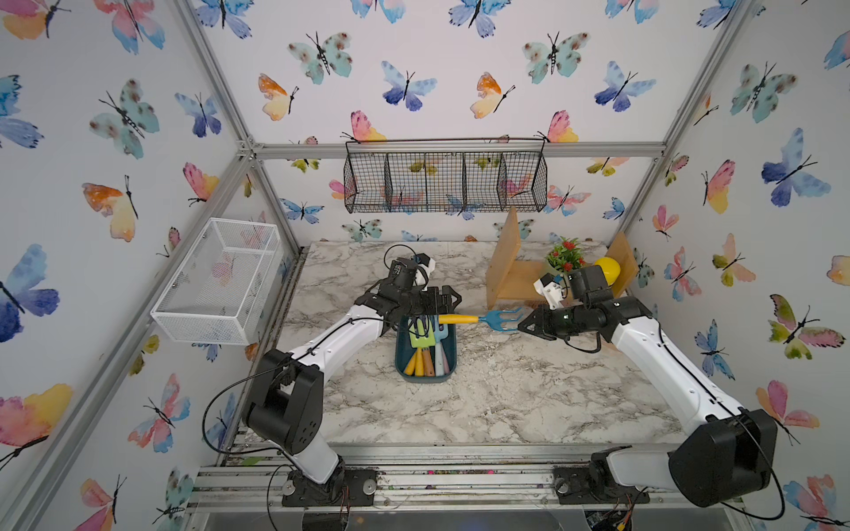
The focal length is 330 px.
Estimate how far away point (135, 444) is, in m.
0.62
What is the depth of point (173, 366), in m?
0.64
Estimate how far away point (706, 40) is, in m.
0.76
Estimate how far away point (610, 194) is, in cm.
109.7
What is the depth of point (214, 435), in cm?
83.6
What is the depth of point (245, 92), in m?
0.86
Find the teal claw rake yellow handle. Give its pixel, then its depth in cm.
(419, 355), 91.9 cm
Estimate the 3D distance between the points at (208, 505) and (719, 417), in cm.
97.0
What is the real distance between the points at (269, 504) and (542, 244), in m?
1.10
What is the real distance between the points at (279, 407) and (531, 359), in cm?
69.0
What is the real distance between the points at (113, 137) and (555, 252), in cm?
99.8
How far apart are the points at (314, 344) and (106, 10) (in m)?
0.69
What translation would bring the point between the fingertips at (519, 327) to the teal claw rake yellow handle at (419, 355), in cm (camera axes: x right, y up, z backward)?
-24.6, -9.5, -11.9
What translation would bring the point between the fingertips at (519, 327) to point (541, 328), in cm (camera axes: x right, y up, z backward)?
2.1, 1.1, 10.9
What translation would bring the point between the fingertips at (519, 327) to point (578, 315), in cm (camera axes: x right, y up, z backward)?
8.5, 4.2, 13.7
